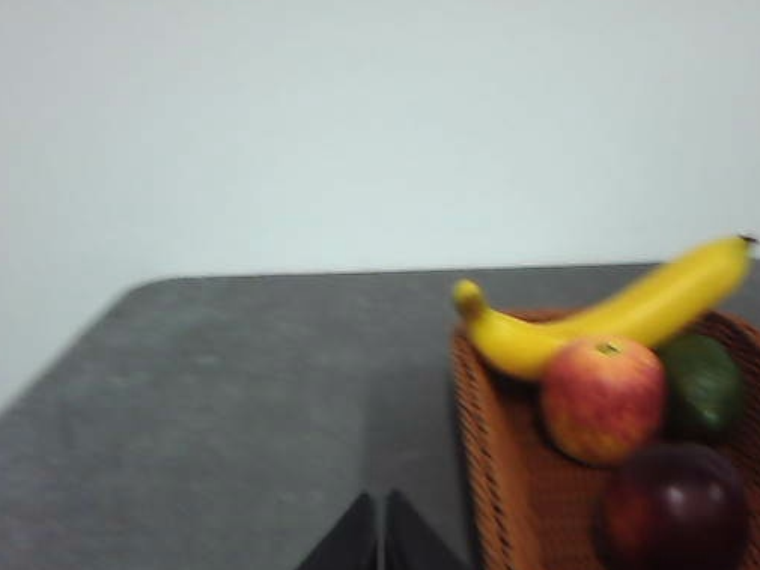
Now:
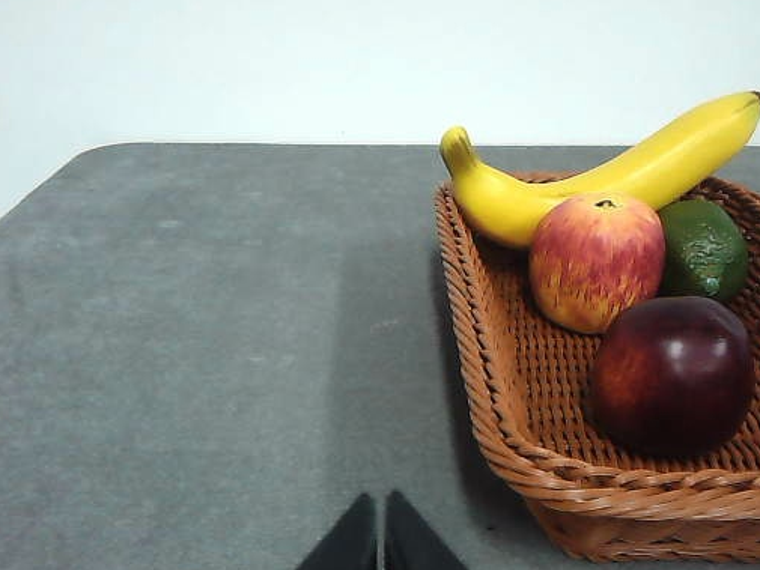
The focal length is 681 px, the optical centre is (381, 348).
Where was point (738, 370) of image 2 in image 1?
[733, 515]
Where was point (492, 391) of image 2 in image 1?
[504, 544]
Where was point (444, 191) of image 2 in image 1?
[459, 333]
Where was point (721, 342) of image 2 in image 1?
[716, 489]
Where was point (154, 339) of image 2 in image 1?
[193, 479]
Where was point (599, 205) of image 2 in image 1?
[601, 350]
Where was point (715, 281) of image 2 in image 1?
[714, 415]
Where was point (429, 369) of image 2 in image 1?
[449, 504]
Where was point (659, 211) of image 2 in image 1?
[658, 350]
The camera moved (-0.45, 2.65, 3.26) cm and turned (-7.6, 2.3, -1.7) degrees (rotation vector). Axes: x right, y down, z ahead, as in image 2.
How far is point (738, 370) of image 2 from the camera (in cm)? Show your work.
In image 1: (733, 515)
Lens distortion: small
Corrected for the turn = (733, 515) rotated by (7.6, -2.3, 1.7) degrees = (688, 429)
Disparity in y = 429 - 370 = 59 px
Pixels from centre = 429 - 348 = 81 px
Depth = (focal length · move down - pixels from centre · move ahead) / disparity = (681 · 2.65 - 81 · 3.26) / 59 = (1804.65 - 264.06) / 59 = 1540.59 / 59 = 26.1 cm
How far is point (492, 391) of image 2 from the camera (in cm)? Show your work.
In image 1: (504, 544)
Lens distortion: small
Corrected for the turn = (504, 544) rotated by (7.6, -2.3, 1.7) degrees = (468, 451)
Disparity in y = 451 - 391 = 60 px
Pixels from centre = 451 - 348 = 103 px
Depth = (focal length · move down - pixels from centre · move ahead) / disparity = (681 · 2.65 - 103 · 3.26) / 60 = (1804.65 - 335.78) / 60 = 1468.87 / 60 = 24.5 cm
